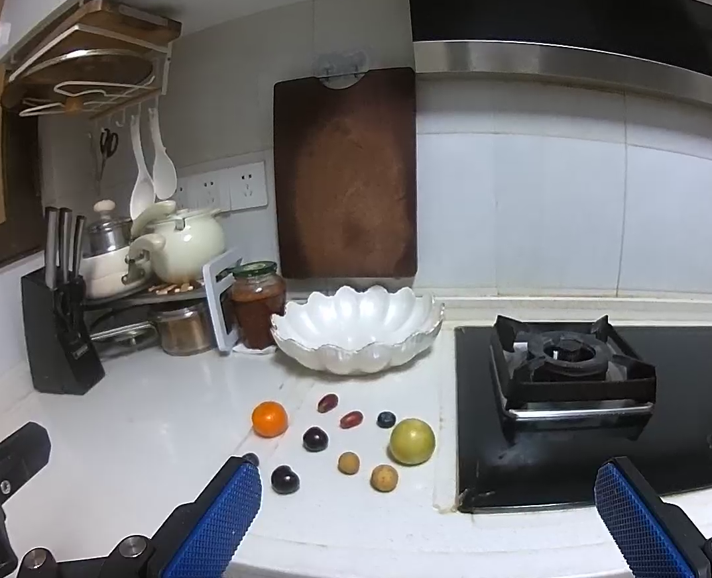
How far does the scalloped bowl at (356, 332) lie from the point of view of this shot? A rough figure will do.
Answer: The scalloped bowl at (356, 332) has a depth from the camera of 74 centimeters.
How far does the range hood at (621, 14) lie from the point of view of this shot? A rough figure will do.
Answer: The range hood at (621, 14) has a depth from the camera of 44 centimeters.
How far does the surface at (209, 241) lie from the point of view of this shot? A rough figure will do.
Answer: The surface at (209, 241) has a depth from the camera of 74 centimeters.
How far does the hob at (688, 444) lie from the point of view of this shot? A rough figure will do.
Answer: The hob at (688, 444) has a depth from the camera of 33 centimeters.
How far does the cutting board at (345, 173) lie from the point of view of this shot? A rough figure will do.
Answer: The cutting board at (345, 173) has a depth from the camera of 73 centimeters.
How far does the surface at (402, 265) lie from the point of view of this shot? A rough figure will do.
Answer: The surface at (402, 265) has a depth from the camera of 75 centimeters.
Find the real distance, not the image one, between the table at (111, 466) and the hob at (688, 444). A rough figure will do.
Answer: The table at (111, 466) and the hob at (688, 444) sit about 71 centimeters from each other.
